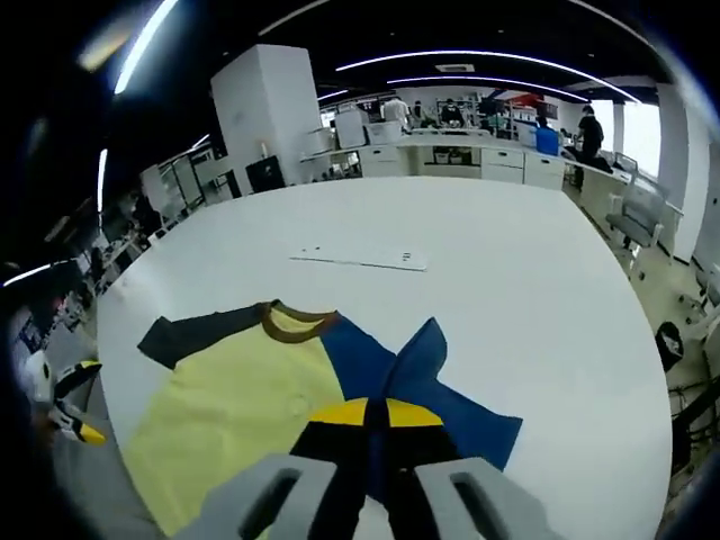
**What is the depth value of pixel (372, 147)? [centimeters]**
about 197.7 cm

**Distance from camera: which is greater, pixel (345, 347) or pixel (411, 258)?**
pixel (411, 258)

**Where along the depth axis is pixel (208, 286), counting from the camera? [centimeters]**
about 48.2 cm

**What's the depth to pixel (276, 279)? [centimeters]**
about 44.4 cm

**Find which of pixel (484, 197) and pixel (245, 109) lies farther from the camera.**
pixel (245, 109)

**I need the actual distance from pixel (411, 258) to pixel (208, 286), not the on-screen one. [centimeters]**
about 47.5 cm

